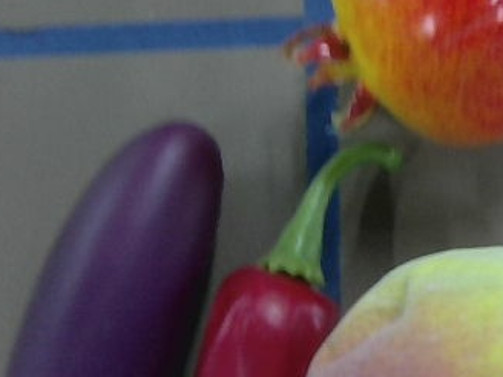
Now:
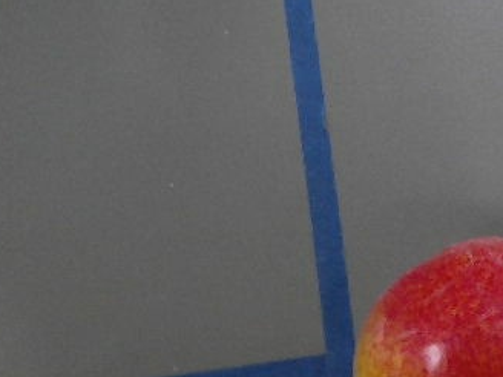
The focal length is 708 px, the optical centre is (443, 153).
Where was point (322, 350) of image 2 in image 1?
[300, 10]
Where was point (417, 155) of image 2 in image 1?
out of view
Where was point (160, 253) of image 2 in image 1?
out of view
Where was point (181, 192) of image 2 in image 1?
out of view
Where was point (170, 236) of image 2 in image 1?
out of view
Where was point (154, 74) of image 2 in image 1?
out of view
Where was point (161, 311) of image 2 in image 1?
out of view
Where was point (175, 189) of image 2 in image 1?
out of view
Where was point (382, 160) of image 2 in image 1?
out of view
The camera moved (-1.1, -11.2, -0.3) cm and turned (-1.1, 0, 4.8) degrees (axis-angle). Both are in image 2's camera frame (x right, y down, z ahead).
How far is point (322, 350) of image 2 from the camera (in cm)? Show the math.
In image 1: (300, 10)
Lens distortion: small
Without the rotation = (300, 10) rotated by (1.1, 0, -4.8) degrees = (287, 8)
Shift in y = 8 - 350 = -342 px
Pixels from centre = 8 - 153 = -145 px
Depth = (focal length * move down - pixels from centre * move ahead) / shift = (708 * (-11.2) - (-145) * (-0.3)) / (-342) = (-7929.6 - 43.5) / (-342) = -7973.1 / (-342) = 23.3 cm
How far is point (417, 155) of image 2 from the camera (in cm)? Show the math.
In image 1: out of view, so can't triangulate
Depth by eye: about 24.8 cm
